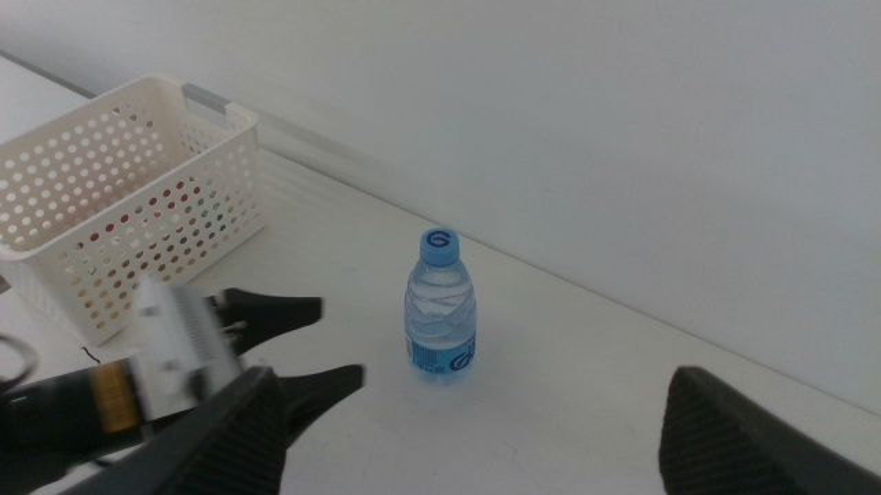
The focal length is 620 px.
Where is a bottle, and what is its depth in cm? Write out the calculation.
Position in the image: (441, 315)
Edges: (405, 301), (475, 301)
Apparent size = 475 - 405 = 70 px
Real size: about 5.9 cm
Distance from the camera = focal length * real size / apparent size = 620 * 5.9 / 70 = 52.3 cm
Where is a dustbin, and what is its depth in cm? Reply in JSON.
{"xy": [124, 206], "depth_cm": 55.3}
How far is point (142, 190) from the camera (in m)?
0.563
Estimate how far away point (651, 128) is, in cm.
51.7
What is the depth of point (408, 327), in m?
0.543
